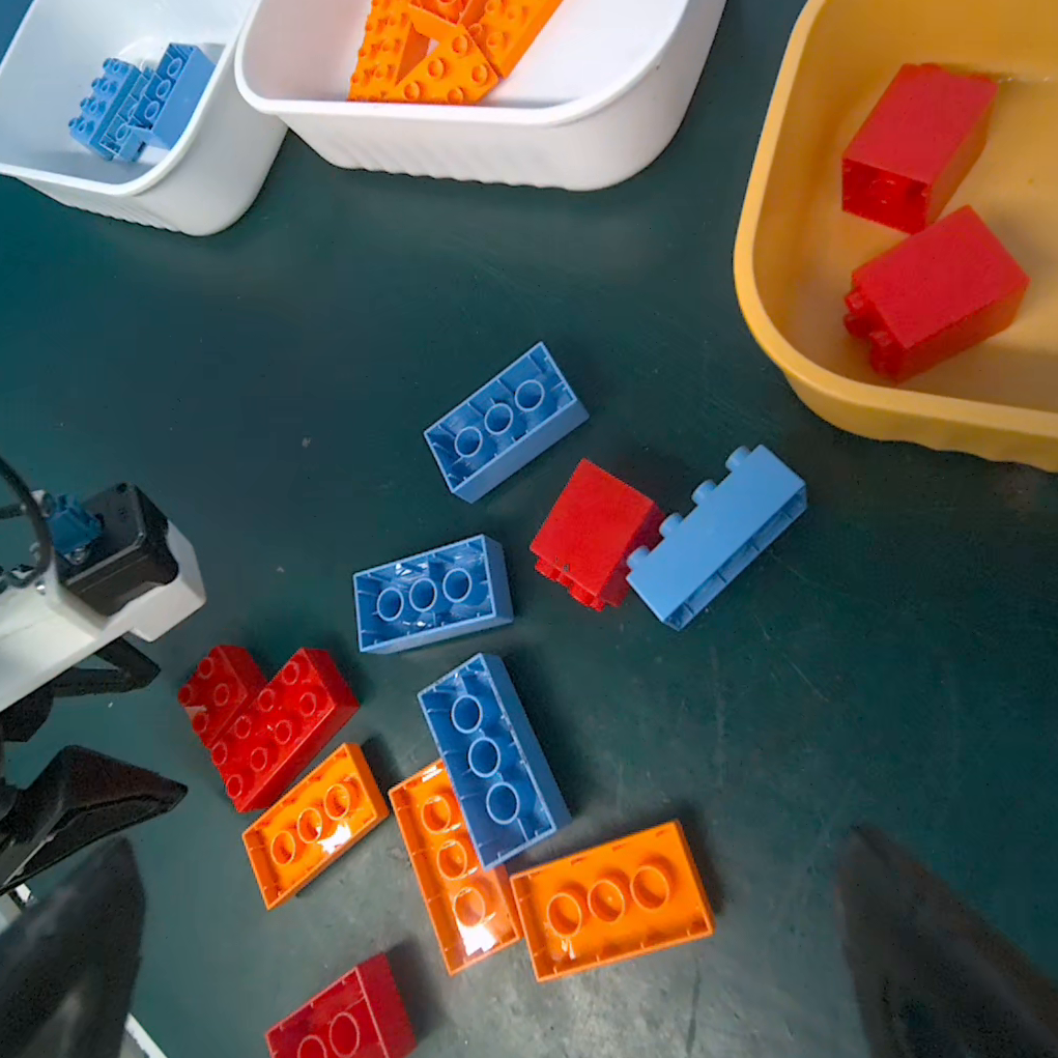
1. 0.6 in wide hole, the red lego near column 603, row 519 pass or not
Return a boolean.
False
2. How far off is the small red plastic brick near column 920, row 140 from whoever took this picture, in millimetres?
Around 246 mm.
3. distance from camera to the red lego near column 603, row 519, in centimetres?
Roughly 26 cm from the viewpoint.
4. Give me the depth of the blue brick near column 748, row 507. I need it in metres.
Around 0.24 m.
